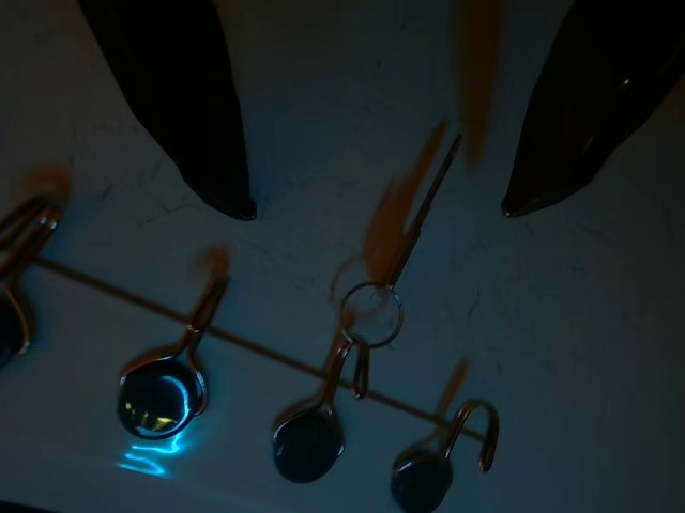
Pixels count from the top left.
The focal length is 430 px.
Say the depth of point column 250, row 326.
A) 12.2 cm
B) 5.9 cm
A
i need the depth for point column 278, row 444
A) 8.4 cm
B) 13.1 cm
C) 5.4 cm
B
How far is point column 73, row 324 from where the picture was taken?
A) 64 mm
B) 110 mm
B
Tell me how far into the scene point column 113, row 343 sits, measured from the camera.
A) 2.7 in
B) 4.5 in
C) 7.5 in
B
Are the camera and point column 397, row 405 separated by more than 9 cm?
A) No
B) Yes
B
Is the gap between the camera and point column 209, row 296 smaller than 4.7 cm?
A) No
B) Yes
A
